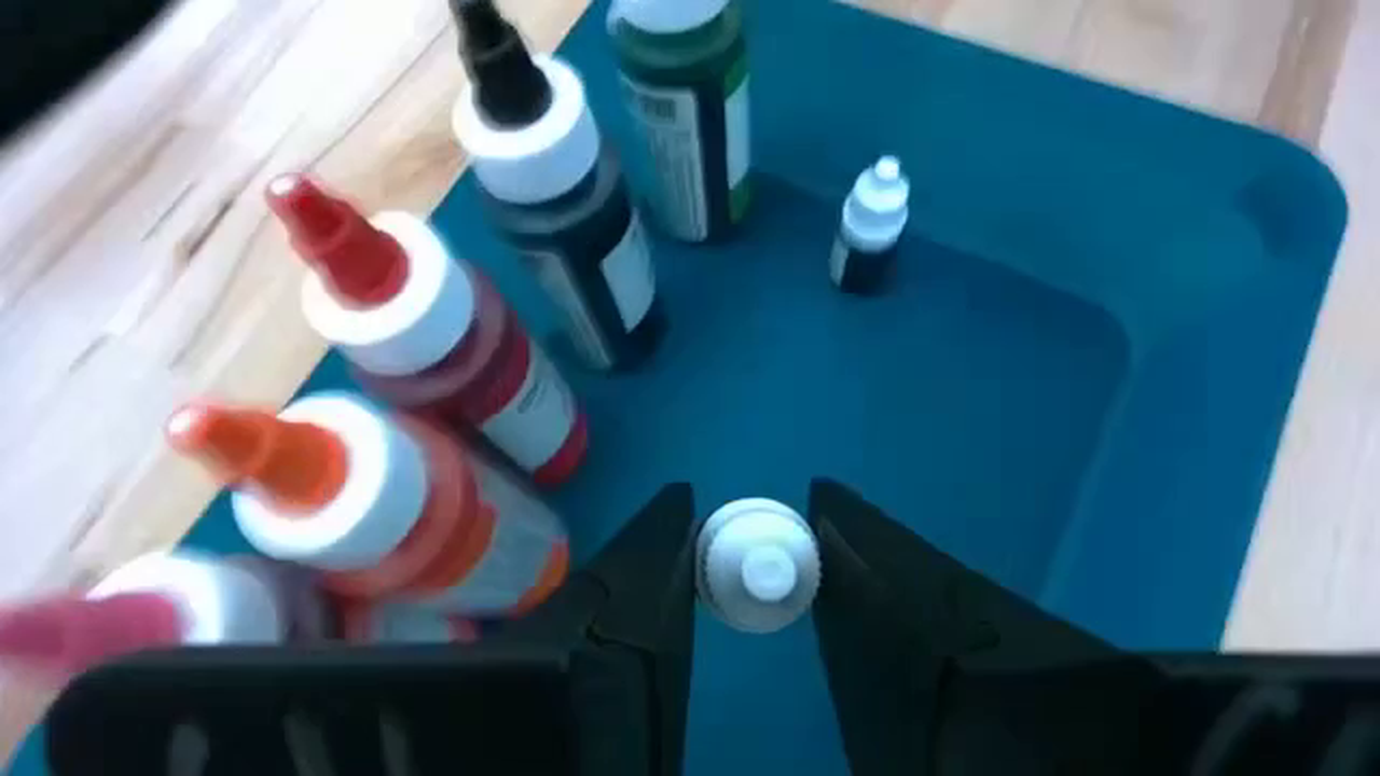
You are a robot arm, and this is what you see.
Considering only the small white-capped bottle at (874, 205) and the white cap at (755, 548), is the small white-capped bottle at (874, 205) in the background or the foreground?
[a] the foreground [b] the background
[b] the background
Is the sign of range_to(the small white-capped bottle at (874, 205)) minus range_to(the white cap at (755, 548)) negative or positive?
[a] negative [b] positive
[b] positive
